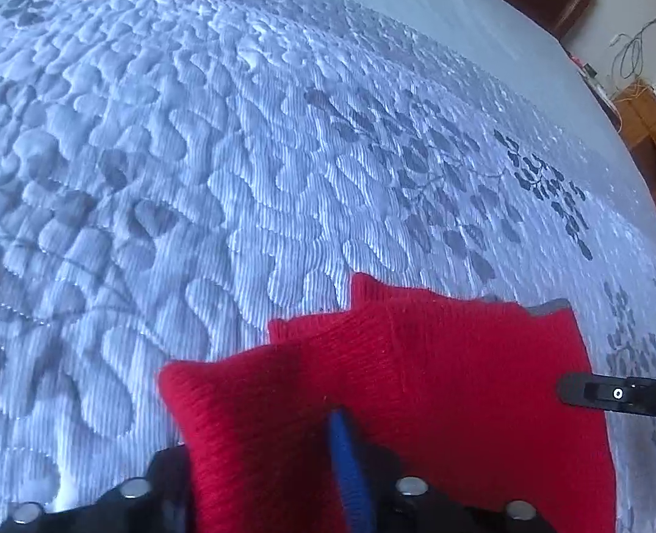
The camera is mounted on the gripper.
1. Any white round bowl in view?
No
2. Give a pixel on a folded red knit garment, and its distance along the optical axis in cm.
(426, 386), 14.3cm
